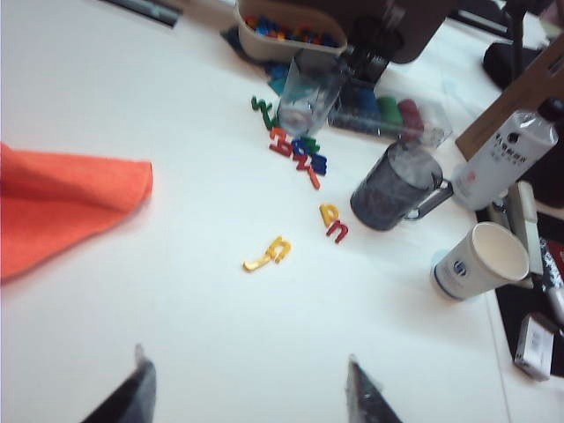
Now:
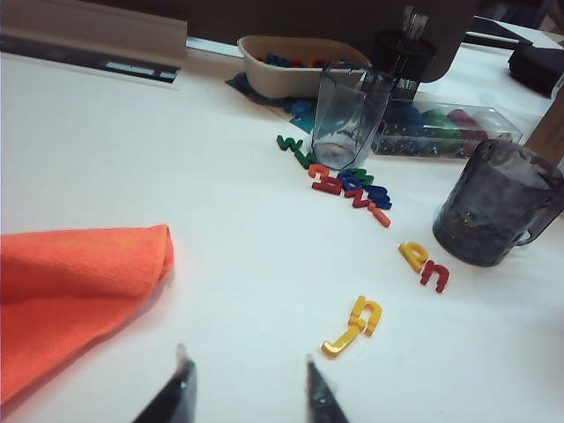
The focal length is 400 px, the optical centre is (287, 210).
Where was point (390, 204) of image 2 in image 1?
[325, 172]
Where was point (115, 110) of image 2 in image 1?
[120, 49]
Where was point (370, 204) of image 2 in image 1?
[310, 169]
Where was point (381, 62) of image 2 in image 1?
[355, 43]
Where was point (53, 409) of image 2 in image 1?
[63, 271]
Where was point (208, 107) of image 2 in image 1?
[199, 57]
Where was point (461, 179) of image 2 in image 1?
[374, 166]
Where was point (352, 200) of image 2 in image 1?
[297, 163]
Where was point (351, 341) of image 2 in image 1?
[263, 264]
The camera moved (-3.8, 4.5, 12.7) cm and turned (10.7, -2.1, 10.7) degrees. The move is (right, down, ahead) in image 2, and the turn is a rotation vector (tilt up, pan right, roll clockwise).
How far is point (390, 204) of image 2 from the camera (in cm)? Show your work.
Match in image 1: (325, 172)
Lens distortion: small
Corrected for the turn = (325, 172) rotated by (-10.7, 2.1, -10.7) degrees = (339, 239)
Shift in x = 339 - 390 = -51 px
Pixels from centre = 339 - 287 = 52 px
Depth = (focal length * move right - pixels from centre * move ahead) / shift = (400 * (-3.8) - 52 * 12.7) / (-51) = (-1520 - 660.4) / (-51) = -2180.4 / (-51) = 42.8 cm
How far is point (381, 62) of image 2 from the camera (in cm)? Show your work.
Match in image 1: (355, 43)
Lens distortion: small
Corrected for the turn = (355, 43) rotated by (-10.7, 2.1, -10.7) degrees = (342, 114)
Shift in y = 114 - 62 = 52 px
Pixels from centre = 114 - 210 = -96 px
Depth = (focal length * move down - pixels from centre * move ahead) / shift = (400 * 4.5 - (-96) * 12.7) / 52 = (1800 - (-1219.2)) / 52 = 3019.2 / 52 = 58.1 cm
